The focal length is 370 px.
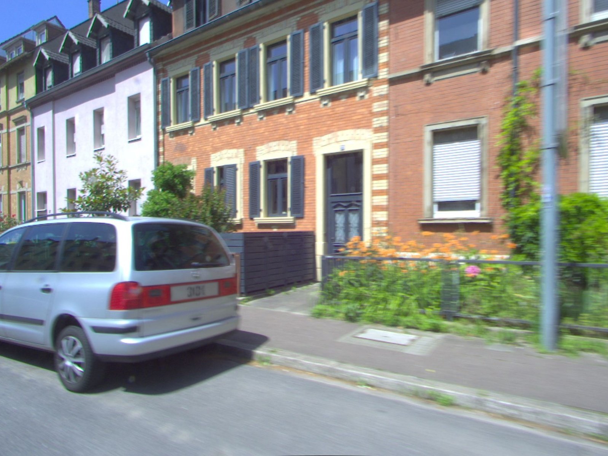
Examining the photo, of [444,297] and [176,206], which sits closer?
[444,297]

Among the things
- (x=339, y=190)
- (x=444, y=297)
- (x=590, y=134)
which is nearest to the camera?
(x=444, y=297)

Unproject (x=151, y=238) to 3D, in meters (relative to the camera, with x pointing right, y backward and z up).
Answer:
(-1.59, -3.99, -0.11)

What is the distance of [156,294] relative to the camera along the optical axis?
3738 millimetres

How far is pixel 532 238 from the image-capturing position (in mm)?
6562

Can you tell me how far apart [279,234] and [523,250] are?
508 cm

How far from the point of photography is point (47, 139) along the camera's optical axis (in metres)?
19.2

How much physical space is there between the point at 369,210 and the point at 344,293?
3245mm

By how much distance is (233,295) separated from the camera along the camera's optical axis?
4.65m

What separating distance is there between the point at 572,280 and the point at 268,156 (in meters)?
8.01

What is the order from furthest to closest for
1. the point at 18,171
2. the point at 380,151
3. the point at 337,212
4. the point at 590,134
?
the point at 18,171
the point at 337,212
the point at 380,151
the point at 590,134

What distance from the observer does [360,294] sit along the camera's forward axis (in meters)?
6.19

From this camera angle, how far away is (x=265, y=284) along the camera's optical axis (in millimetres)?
8281

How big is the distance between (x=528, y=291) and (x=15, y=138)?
2625 cm

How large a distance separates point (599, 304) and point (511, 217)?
2.71 meters

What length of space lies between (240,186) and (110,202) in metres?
3.81

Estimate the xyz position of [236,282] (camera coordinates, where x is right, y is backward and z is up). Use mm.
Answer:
(-848, -4738, -667)

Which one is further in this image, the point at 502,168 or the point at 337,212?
the point at 337,212

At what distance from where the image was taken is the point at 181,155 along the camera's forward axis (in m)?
13.3

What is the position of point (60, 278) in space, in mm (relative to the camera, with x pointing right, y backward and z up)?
(-2459, -3902, -491)

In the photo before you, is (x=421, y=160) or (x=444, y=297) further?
(x=421, y=160)

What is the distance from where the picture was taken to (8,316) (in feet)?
14.3

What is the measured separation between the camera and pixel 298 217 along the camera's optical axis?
10357 mm
